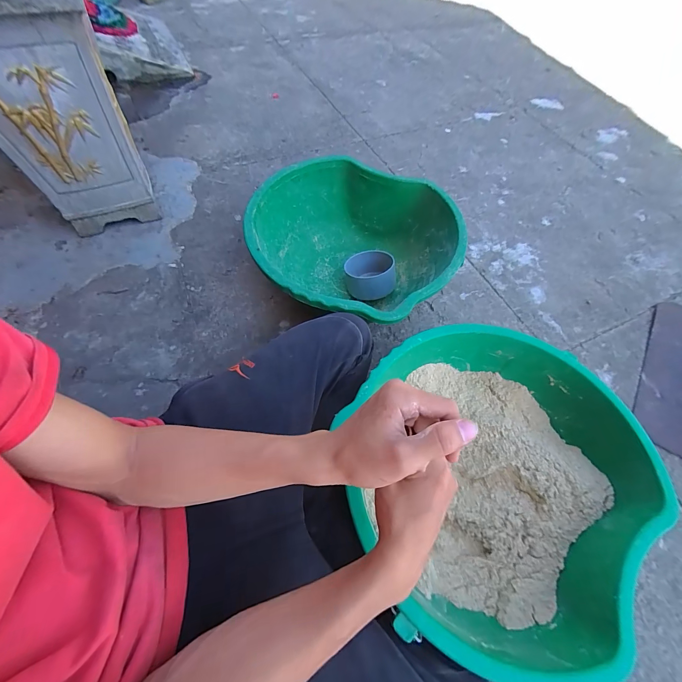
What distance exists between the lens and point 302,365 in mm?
451

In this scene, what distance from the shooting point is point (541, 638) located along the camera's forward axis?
393mm

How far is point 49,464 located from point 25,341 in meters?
0.10

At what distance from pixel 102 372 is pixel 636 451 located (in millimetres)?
983

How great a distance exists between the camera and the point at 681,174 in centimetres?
118.7

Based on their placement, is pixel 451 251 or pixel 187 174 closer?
pixel 451 251

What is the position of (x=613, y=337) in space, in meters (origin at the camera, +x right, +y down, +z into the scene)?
(0.691, -0.009, 0.787)

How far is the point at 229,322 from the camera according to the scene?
742 millimetres

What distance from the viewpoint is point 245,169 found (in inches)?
41.55

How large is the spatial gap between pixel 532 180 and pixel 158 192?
4.138 ft

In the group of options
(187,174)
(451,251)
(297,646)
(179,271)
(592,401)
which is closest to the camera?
(297,646)

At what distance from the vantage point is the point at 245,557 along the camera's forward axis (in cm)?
34.7

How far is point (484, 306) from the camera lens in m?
0.81

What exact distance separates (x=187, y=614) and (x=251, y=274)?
684 millimetres

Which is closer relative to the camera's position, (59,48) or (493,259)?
(59,48)

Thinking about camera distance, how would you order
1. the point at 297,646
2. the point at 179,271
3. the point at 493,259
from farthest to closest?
the point at 493,259 → the point at 179,271 → the point at 297,646

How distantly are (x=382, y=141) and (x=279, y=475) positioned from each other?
1284mm

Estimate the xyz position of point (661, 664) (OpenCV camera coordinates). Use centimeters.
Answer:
(50.0, 50.6, 48.5)

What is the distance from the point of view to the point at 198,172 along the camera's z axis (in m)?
1.02

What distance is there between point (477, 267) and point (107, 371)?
956 millimetres

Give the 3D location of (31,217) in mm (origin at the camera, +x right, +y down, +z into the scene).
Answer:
(-853, -341, 857)

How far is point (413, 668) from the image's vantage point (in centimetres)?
34.0
